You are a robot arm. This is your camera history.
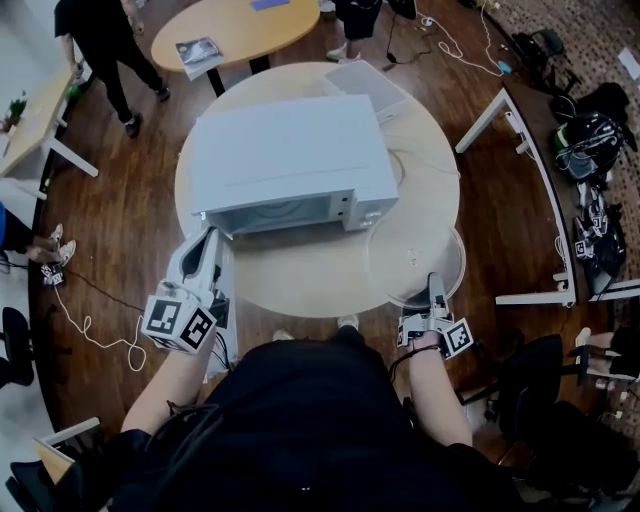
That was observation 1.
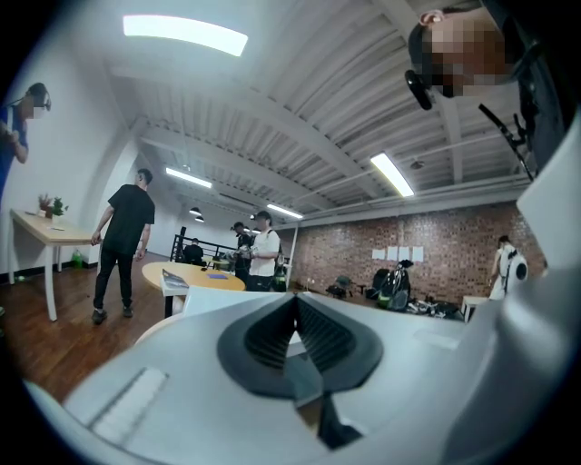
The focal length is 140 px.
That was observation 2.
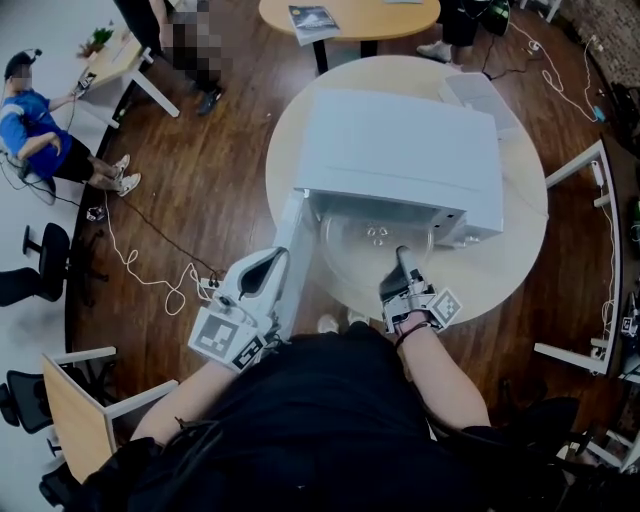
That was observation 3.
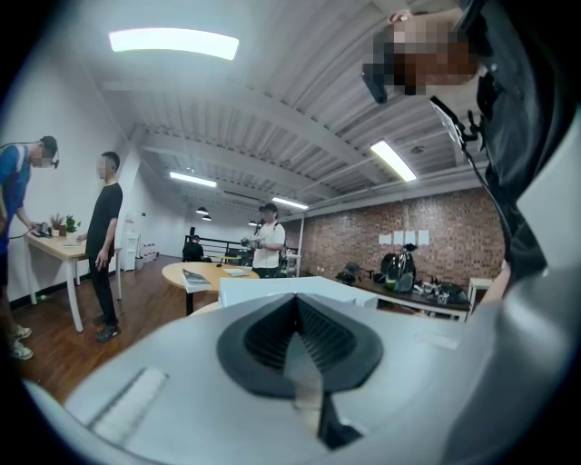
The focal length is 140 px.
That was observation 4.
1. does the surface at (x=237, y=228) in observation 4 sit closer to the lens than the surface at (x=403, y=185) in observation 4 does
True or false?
False
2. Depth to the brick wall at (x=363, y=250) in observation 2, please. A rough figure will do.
About 3.0 m.
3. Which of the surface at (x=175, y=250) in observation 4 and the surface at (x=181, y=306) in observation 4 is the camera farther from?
The surface at (x=175, y=250) in observation 4 is more distant.
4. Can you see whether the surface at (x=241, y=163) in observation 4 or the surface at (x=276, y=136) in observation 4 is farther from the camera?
My answer is the surface at (x=241, y=163) in observation 4.
